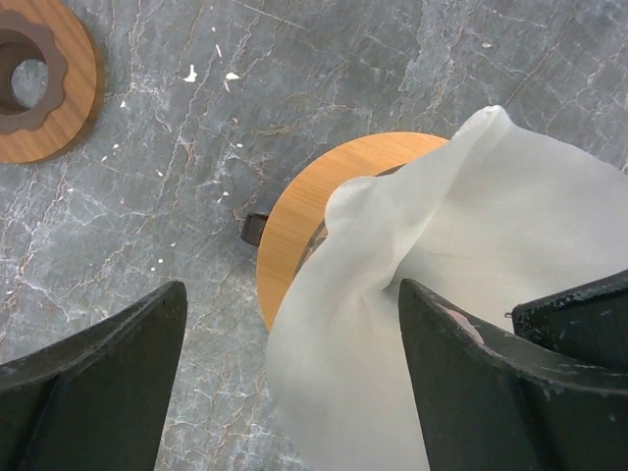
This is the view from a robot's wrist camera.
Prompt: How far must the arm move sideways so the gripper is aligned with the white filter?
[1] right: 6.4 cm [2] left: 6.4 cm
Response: 1

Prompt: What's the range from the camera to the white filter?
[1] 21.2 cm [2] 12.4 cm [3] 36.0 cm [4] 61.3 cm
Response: 2

